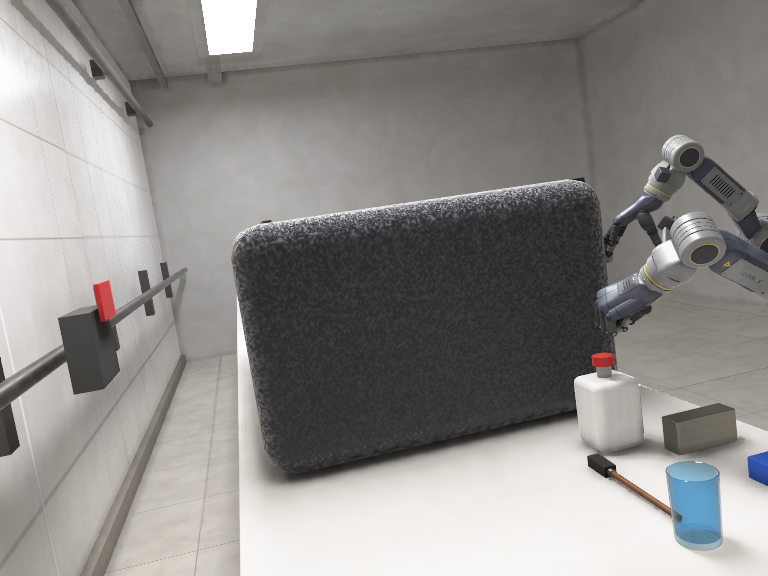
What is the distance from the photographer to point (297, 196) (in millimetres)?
7621

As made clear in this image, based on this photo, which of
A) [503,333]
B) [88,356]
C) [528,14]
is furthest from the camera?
[528,14]

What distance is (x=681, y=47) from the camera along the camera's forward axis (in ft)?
21.332

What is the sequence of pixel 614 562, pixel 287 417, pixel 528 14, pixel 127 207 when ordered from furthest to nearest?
pixel 528 14 → pixel 127 207 → pixel 287 417 → pixel 614 562

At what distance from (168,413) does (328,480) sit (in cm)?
451.8

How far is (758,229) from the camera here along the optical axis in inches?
55.24

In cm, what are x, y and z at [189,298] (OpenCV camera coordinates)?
(-226.6, 12.2, 743.6)

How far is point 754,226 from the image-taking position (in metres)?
1.400

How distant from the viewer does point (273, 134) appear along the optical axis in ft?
24.609

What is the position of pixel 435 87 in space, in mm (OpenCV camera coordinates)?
(637, -2480, 7894)

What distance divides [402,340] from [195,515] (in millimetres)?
2506

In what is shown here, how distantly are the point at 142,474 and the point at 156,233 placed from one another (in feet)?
12.518

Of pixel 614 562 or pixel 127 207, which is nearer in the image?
pixel 614 562

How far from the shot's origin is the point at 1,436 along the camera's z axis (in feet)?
5.976

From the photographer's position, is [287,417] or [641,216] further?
[641,216]

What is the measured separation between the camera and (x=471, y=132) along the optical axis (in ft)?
26.394

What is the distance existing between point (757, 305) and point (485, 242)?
19.328 feet

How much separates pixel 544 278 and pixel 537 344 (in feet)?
0.448

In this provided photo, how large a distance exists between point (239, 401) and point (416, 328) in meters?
0.846

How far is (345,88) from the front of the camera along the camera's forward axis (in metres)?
7.647

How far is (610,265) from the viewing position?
841.9 cm

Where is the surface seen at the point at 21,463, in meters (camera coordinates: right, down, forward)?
(-1.269, 0.614, 2.234)

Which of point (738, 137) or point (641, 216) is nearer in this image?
point (641, 216)
